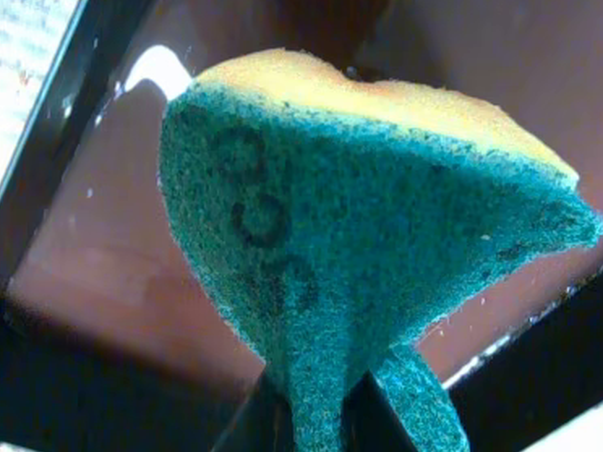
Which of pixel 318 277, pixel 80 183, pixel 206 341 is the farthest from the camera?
pixel 206 341

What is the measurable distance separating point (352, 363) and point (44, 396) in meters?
0.152

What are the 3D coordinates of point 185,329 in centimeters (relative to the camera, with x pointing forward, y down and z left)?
(20.0, 3.9, 4.3)

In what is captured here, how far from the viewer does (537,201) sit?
0.250 ft

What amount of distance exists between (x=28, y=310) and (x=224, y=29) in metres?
0.125

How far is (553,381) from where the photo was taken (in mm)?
188

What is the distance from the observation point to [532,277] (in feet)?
0.618

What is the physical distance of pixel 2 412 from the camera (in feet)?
0.584

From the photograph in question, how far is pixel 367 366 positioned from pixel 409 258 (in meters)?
0.018

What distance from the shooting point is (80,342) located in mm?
201

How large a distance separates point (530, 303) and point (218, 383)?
0.128 metres

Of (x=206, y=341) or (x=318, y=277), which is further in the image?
(x=206, y=341)

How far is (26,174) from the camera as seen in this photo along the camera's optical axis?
0.489ft

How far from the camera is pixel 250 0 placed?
12.8cm

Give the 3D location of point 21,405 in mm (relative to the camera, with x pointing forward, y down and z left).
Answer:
(183, 61, 95)

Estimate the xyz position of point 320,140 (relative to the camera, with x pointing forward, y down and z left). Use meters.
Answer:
(0.071, -0.012, -0.003)

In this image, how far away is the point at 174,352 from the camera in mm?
208

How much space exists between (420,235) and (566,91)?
9.7 centimetres

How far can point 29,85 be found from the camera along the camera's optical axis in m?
0.141

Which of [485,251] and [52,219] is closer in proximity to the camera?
[485,251]

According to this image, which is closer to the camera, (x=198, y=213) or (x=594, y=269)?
(x=198, y=213)

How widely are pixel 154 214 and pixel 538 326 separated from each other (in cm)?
14.7

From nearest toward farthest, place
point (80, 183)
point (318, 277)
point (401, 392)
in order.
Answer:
point (318, 277) → point (401, 392) → point (80, 183)
